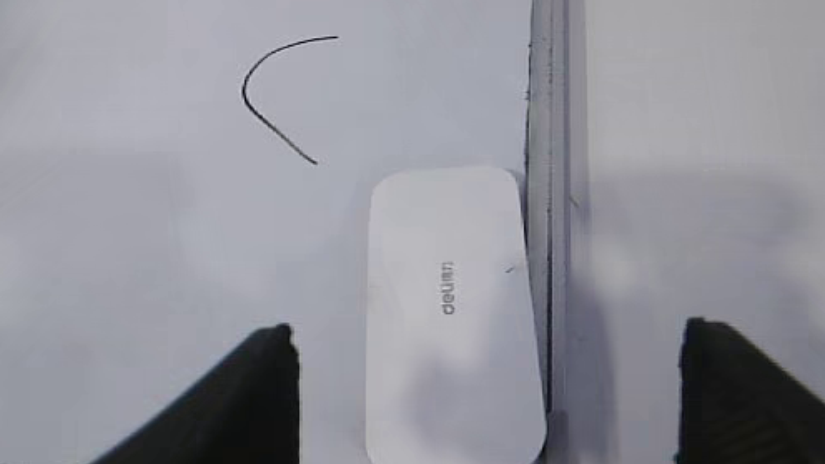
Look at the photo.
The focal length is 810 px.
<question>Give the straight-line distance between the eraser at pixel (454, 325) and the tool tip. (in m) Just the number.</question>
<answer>0.182</answer>
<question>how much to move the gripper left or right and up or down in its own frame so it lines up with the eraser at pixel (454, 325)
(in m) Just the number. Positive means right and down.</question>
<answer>[-0.009, 0.092]</answer>
